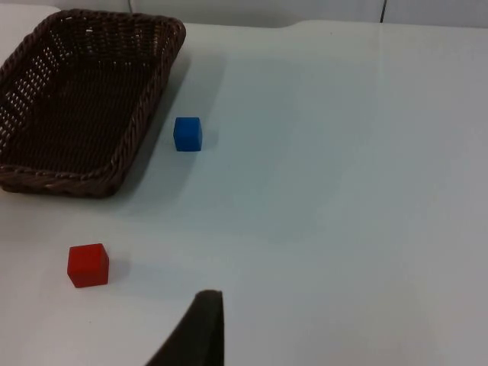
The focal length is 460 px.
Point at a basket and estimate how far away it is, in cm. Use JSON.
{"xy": [84, 80], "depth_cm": 62.8}
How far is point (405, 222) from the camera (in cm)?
47.4
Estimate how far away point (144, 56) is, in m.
0.629
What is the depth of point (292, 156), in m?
0.538
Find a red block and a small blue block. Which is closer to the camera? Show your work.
Red block: at (88, 259), depth ≈ 42.3 cm
Small blue block: at (187, 133), depth ≈ 52.7 cm
Comparison: 42.3 < 52.7
Closer to the camera: red block
